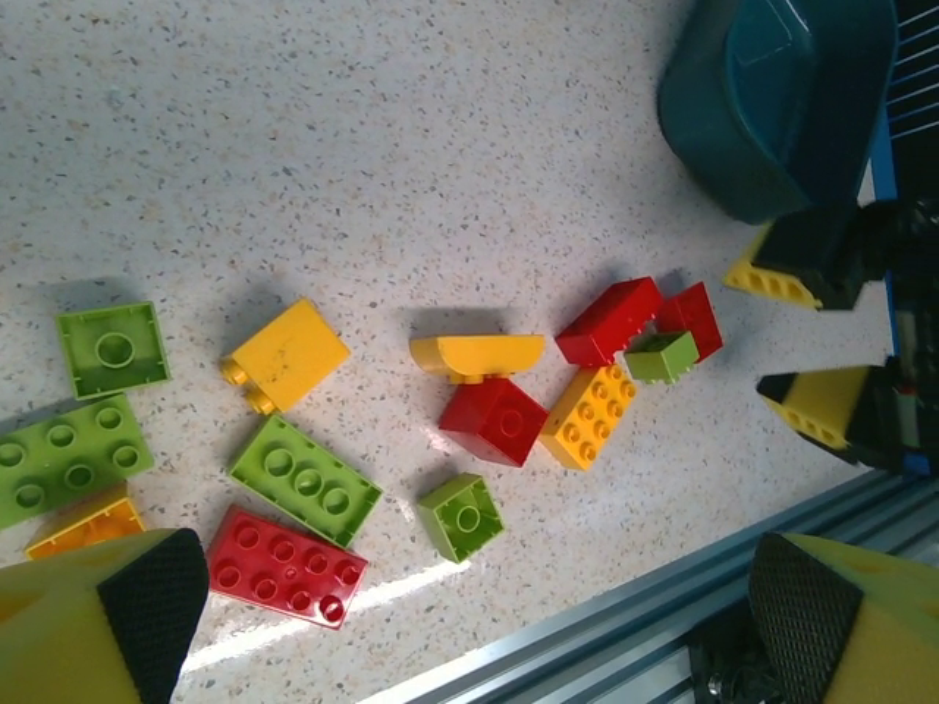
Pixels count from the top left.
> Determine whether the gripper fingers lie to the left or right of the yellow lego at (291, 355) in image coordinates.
right
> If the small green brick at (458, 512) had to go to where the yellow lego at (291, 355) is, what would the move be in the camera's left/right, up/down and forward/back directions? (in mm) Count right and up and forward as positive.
[-67, 77, -46]
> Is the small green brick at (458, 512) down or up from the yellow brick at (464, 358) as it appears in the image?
down
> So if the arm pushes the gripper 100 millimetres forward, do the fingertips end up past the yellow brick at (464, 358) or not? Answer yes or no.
No
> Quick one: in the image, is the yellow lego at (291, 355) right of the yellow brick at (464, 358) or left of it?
left
